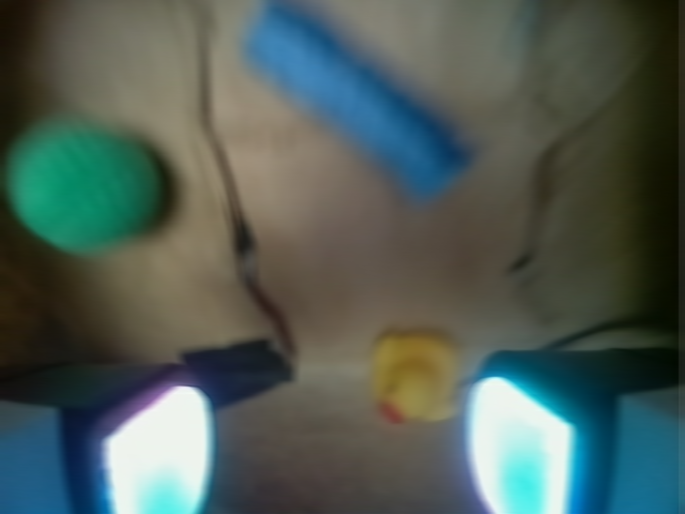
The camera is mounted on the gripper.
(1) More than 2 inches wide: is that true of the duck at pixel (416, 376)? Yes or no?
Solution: no
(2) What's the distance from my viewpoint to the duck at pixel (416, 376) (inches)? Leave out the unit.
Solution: 5.9
